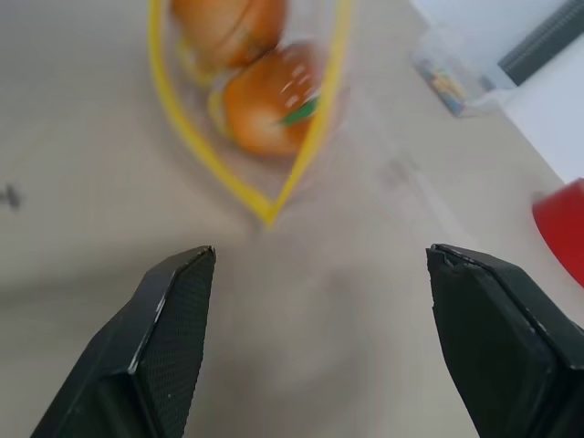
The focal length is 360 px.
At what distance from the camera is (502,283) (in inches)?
2.75

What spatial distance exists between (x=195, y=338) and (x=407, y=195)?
6.99 inches

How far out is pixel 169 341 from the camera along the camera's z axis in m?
0.07

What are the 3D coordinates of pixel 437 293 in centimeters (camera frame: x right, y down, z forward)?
(3.8, 1.9, 9.0)

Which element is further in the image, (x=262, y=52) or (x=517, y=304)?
(x=262, y=52)

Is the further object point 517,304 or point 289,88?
point 289,88

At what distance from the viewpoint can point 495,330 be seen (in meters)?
0.07

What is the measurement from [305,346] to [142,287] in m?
0.07

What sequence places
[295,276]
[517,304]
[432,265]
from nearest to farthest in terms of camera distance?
1. [517,304]
2. [432,265]
3. [295,276]

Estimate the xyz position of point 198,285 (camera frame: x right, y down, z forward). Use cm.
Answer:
(-2.1, 1.6, 8.6)

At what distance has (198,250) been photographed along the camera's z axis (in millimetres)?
91

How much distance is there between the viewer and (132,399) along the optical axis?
58mm

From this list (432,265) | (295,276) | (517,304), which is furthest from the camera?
(295,276)

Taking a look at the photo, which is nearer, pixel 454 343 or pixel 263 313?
pixel 454 343

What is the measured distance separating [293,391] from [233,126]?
0.11 metres

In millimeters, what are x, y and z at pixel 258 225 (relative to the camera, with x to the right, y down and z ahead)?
(-11, 3, 140)

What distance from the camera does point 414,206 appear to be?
0.22 meters

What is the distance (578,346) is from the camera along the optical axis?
5.7 centimetres

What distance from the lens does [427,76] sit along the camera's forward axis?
39.4 centimetres

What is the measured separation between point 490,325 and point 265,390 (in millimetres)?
62

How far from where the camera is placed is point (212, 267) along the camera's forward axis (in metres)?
0.10

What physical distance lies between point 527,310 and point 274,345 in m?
0.07

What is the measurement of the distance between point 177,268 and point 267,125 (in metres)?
0.10
